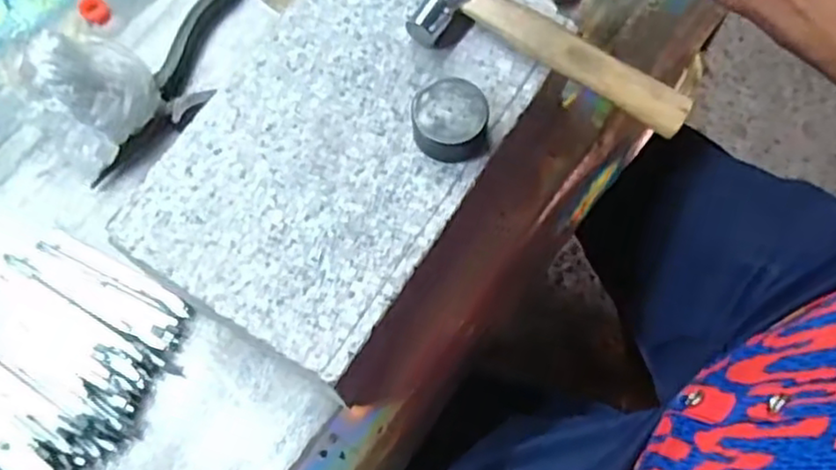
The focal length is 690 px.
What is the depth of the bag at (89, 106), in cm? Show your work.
Edges: (34, 36), (133, 139)
Real size ≈ 8.4 cm
Size in pixels = sqrt((133 - 34)^2 + (139 - 36)^2) = 143 px
Distance = focal length * real size / size in pixels = 690 * 8.4 / 143 = 40.5 cm
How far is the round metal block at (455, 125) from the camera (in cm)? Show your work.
Edges: (451, 77), (451, 163)
Real size ≈ 4.4 cm
Size in pixels = 163 - 77 = 86 px
Distance = focal length * real size / size in pixels = 690 * 4.4 / 86 = 35.3 cm
